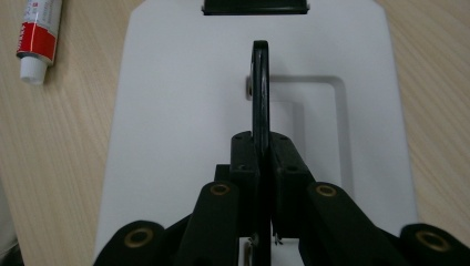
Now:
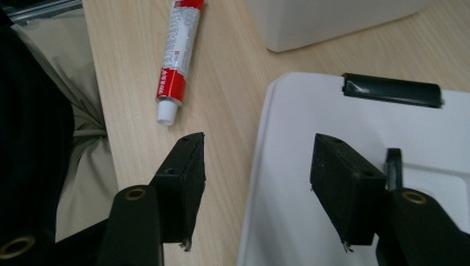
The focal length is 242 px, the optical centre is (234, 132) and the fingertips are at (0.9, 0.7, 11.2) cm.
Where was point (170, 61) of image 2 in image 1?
[28, 15]
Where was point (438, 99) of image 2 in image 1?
[304, 4]
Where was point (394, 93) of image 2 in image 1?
[258, 3]
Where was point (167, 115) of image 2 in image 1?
[32, 73]
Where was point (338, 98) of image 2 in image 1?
[199, 19]
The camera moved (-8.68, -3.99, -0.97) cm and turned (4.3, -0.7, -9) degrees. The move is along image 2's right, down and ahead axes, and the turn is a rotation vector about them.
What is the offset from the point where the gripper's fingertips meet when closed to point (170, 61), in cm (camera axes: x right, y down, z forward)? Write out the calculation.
In image 1: (28, 15)
Lens distortion: small
Without the rotation = (28, 15) rotated by (-4.3, 0.7, 9) degrees = (59, 9)
Shift in x = 59 - 170 = -111 px
Pixels from centre = 59 - 234 = -175 px
Depth = (focal length * move right - pixels from centre * move ahead) / shift = (242 * (-8.68) - (-175) * (-0.97)) / (-111) = (-2100.56 - 169.75) / (-111) = -2270.31 / (-111) = 20.5 cm
Right of the camera = (x - centre x) * depth / focal length = (170 - 234) * 20.5 / 242 = -5.4 cm
Down from the camera = (y - centre y) * depth / focal length = (61 - 132) * 20.5 / 242 = -6.0 cm
Offset = (right, down, depth) - fingertips = (-5.4, -6.0, 20.5) - (0.9, 0.7, 11.2) = (-6.3, -6.7, 9.3) cm
Between the fingers? no
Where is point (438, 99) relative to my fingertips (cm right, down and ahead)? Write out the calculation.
In image 1: (304, 4)
Lens distortion: small
Without the rotation = (304, 4) rotated by (-4.3, 0.7, 9) degrees = (322, 38)
Shift in x = 322 - 438 = -116 px
Pixels from centre = 322 - 234 = 88 px
Depth = (focal length * move right - pixels from centre * move ahead) / shift = (242 * (-8.68) - 88 * (-0.97)) / (-116) = (-2100.56 - (-85.36)) / (-116) = -2015.2 / (-116) = 17.4 cm
Right of the camera = (x - centre x) * depth / focal length = (438 - 234) * 17.4 / 242 = 14.7 cm
Down from the camera = (y - centre y) * depth / focal length = (99 - 132) * 17.4 / 242 = -2.4 cm
Offset = (right, down, depth) - fingertips = (14.7, -2.4, 17.4) - (0.9, 0.7, 11.2) = (13.8, -3.1, 6.2) cm
Between the fingers? no
